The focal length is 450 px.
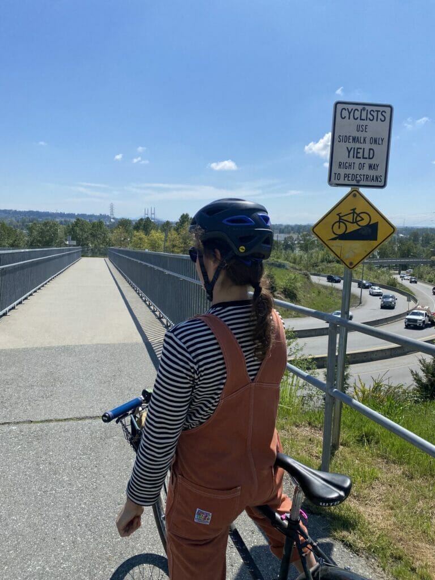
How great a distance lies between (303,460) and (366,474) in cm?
48

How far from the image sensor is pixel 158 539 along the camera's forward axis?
8.89 ft

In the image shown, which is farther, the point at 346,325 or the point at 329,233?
the point at 329,233

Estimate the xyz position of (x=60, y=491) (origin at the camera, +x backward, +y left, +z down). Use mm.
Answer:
(-3180, 1118, 1432)

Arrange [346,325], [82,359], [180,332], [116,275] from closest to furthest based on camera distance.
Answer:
[180,332] → [346,325] → [82,359] → [116,275]

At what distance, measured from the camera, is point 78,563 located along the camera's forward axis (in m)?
2.49

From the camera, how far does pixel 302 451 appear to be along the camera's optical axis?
3.79 m

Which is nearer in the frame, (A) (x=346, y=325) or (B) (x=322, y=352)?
(A) (x=346, y=325)

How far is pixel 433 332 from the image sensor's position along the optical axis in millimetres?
54031

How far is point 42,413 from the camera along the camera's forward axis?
14.8 feet

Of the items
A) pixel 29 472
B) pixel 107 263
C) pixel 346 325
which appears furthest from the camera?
pixel 107 263

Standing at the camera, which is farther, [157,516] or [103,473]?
[103,473]

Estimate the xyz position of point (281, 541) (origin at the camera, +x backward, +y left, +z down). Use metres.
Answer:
(-1.76, -0.25, 0.99)

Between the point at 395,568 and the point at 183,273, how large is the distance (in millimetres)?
5587

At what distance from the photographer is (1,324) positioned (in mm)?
8867

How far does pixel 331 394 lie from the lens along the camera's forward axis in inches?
122

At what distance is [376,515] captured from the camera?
2885 millimetres

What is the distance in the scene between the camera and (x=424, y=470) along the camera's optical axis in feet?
11.2

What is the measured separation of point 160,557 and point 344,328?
1.84 meters

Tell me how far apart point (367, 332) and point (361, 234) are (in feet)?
5.86

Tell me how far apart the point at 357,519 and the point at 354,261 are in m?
2.21

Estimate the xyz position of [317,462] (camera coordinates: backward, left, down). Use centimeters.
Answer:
(-358, -80, 138)

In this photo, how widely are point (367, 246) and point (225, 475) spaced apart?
3201mm
